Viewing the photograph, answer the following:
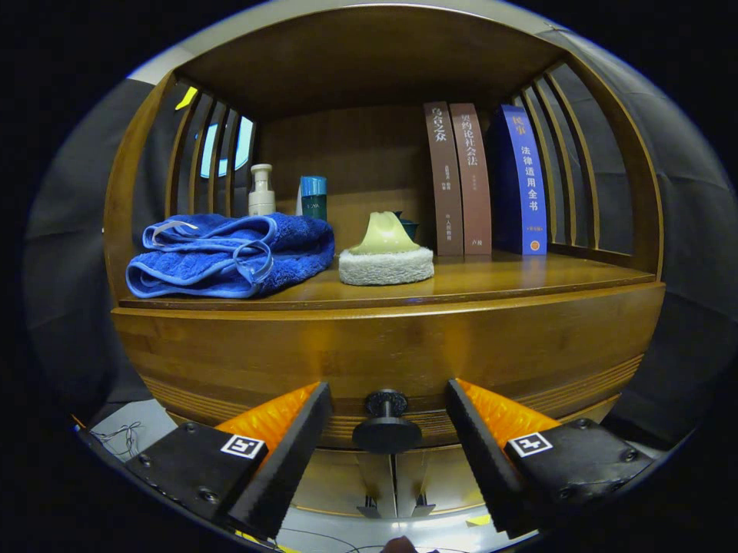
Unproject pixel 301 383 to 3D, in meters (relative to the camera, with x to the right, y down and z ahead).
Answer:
(-0.041, 0.071, 0.132)

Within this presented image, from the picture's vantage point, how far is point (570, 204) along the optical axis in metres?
0.245

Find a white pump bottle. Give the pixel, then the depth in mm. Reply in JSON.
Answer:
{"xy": [261, 192], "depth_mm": 347}

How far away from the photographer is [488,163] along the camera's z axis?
1.187 feet

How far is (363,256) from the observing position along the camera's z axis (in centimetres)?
17.8

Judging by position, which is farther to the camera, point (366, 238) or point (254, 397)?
point (366, 238)

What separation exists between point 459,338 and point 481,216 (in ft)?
0.791

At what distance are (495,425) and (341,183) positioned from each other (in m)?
0.486

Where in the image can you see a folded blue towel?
(230, 254)

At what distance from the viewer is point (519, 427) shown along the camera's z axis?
0.072 metres

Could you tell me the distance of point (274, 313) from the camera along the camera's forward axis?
134 mm

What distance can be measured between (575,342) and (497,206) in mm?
315

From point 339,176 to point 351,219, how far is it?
0.104 m

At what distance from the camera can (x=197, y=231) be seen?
0.633 feet

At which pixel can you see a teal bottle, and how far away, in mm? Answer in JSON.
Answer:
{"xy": [313, 197], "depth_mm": 340}

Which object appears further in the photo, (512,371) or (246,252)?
(246,252)

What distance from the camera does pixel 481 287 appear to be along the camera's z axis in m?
0.144

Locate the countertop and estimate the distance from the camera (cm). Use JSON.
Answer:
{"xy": [506, 280], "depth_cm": 15.5}

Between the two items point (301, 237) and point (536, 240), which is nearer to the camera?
point (301, 237)

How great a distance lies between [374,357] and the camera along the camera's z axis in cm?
12.7

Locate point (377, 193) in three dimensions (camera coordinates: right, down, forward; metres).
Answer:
(0.013, -0.184, 0.460)
